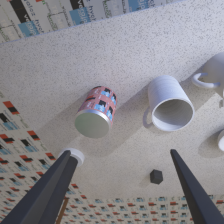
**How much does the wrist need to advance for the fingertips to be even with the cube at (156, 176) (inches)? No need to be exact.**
9 inches forward.

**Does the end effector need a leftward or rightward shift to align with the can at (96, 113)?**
The answer is left.

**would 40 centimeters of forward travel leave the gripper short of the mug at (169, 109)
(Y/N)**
N

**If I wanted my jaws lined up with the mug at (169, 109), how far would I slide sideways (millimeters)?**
Looks like 103 millimeters right.

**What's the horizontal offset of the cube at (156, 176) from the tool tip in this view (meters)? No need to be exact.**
Best guess: 0.11 meters right.

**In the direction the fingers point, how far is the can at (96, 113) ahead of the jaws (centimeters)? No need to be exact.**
Close to 11 centimeters.

